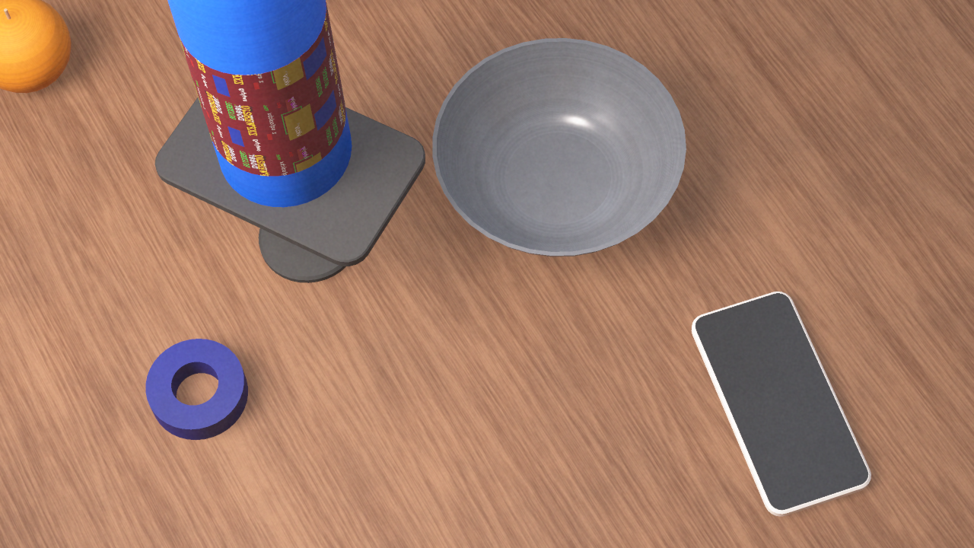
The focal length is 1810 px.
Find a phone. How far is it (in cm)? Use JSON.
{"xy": [780, 404], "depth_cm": 121.2}
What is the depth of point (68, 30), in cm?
133.6
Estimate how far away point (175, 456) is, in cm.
121.7
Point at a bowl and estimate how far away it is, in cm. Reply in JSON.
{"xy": [558, 147], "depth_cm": 131.3}
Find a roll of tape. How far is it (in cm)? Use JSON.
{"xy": [187, 365], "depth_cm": 123.0}
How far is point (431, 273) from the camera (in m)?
1.274
